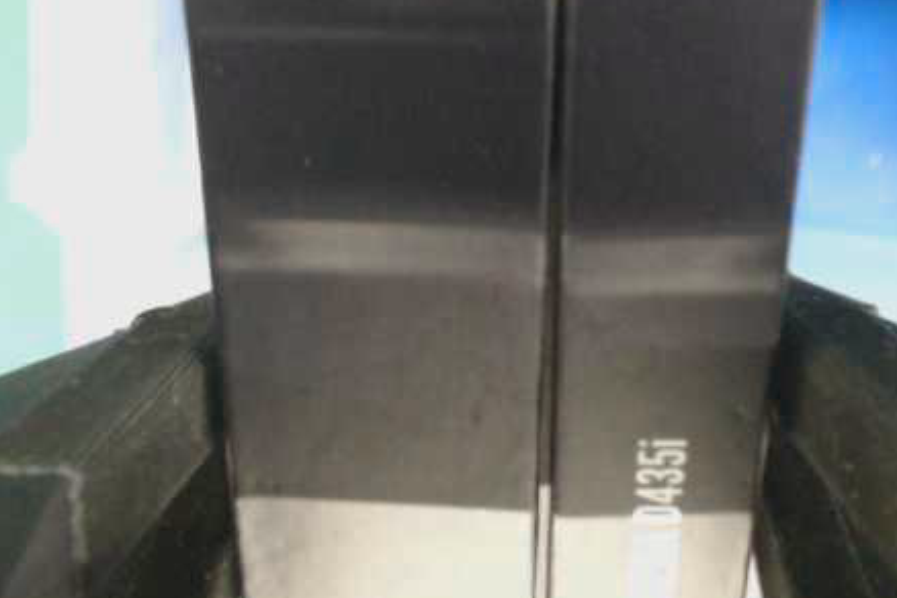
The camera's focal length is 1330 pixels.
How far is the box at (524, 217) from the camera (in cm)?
11.2
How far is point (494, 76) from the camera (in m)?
0.105
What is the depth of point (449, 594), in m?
0.132
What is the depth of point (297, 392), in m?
0.120
